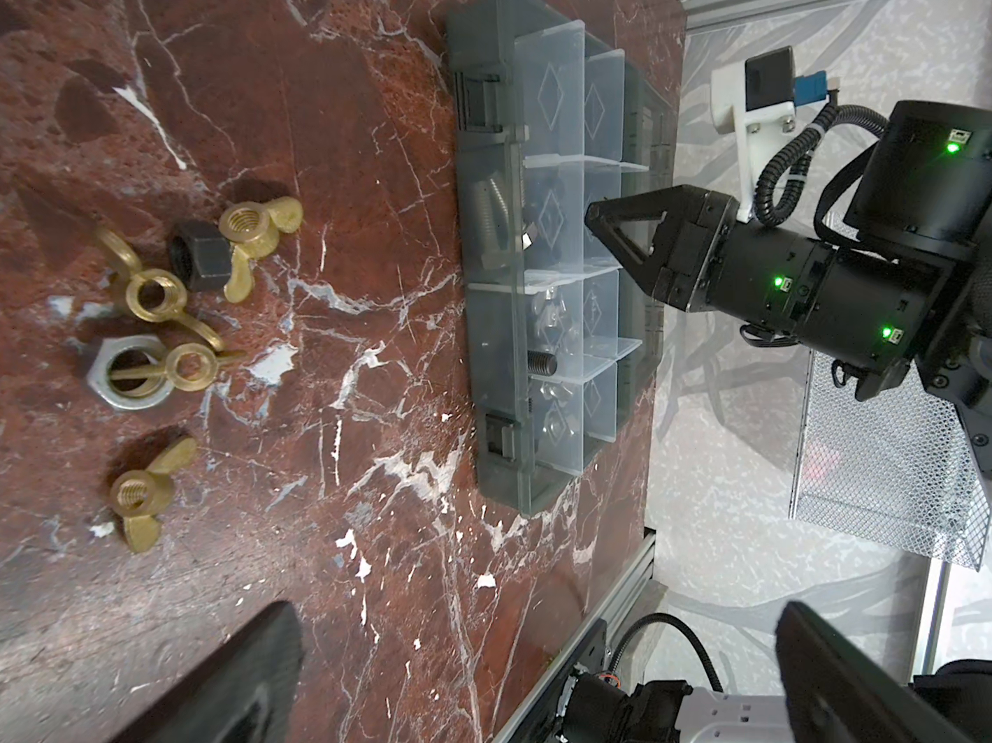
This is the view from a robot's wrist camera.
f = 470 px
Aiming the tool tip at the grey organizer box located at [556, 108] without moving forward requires 11 mm to the right and 88 mm up.
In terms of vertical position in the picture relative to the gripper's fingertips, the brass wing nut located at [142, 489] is further up.
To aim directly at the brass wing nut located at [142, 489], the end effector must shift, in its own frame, down.
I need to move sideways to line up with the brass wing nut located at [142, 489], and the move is 142 mm to the left.
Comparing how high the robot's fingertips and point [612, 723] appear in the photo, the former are higher.
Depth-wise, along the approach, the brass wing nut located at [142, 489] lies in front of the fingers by 68 mm.
